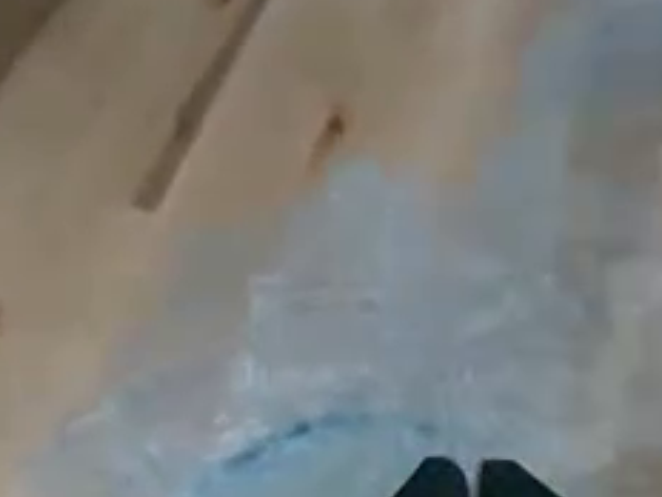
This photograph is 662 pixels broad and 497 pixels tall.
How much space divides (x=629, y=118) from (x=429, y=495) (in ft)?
0.899

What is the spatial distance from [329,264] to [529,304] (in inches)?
2.75

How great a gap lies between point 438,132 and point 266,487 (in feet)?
0.470

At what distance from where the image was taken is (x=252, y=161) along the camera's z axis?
1.145 feet

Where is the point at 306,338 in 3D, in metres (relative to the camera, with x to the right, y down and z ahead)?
(-0.008, 0.030, 0.309)

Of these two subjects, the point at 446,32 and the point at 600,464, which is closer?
the point at 600,464

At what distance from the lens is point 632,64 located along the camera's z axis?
1.140ft

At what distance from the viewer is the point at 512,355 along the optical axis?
29.6 centimetres

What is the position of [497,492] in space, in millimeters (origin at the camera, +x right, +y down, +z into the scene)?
(17, 25, 91)

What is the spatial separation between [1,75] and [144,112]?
6.4 centimetres

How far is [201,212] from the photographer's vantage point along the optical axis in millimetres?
340

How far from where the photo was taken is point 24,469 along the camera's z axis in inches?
11.78

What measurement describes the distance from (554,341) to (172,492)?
13.2 cm

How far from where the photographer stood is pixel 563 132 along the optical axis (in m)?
0.336

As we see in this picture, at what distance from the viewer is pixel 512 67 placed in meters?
0.354

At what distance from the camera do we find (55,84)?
37.9cm

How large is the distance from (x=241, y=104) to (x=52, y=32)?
0.296ft

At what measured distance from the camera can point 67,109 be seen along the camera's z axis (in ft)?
1.220

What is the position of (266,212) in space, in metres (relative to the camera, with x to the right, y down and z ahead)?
(-0.022, -0.012, 0.337)
